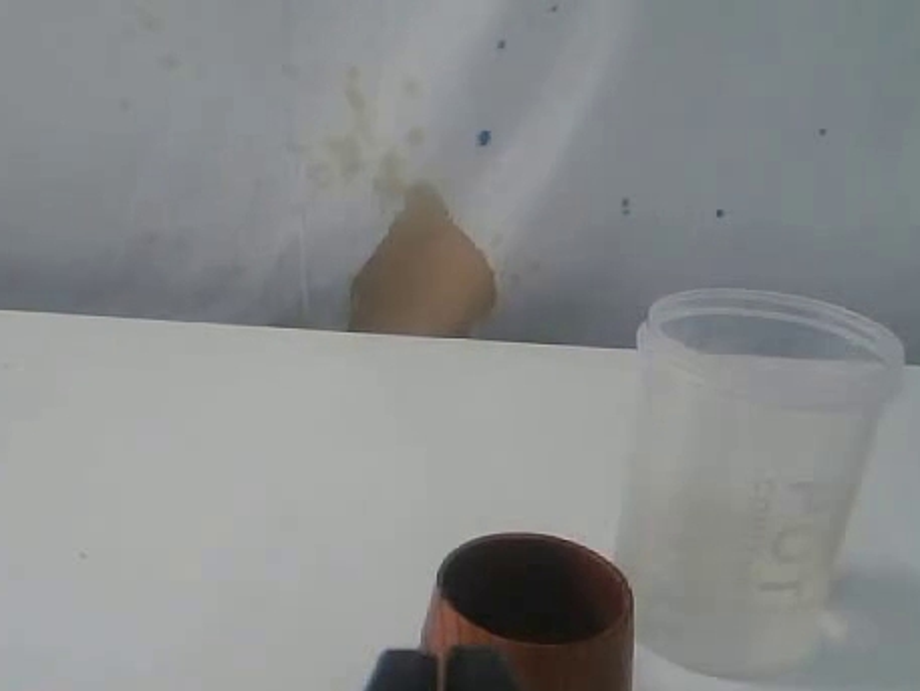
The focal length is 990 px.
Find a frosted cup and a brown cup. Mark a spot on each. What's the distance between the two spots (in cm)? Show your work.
Frosted cup: at (763, 387), depth ≈ 36.2 cm
Brown cup: at (540, 599), depth ≈ 37.4 cm
Offset in the image plane ≈ 11.2 cm
Depth offset = 37.4 - 36.2 = 1.2 cm
Distance = √(offset in the image plane² + depth offset²) = √(11.2² + 1.2²) = 11.3 cm
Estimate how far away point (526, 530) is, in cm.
52.0
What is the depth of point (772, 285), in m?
0.771
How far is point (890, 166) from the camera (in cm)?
72.2
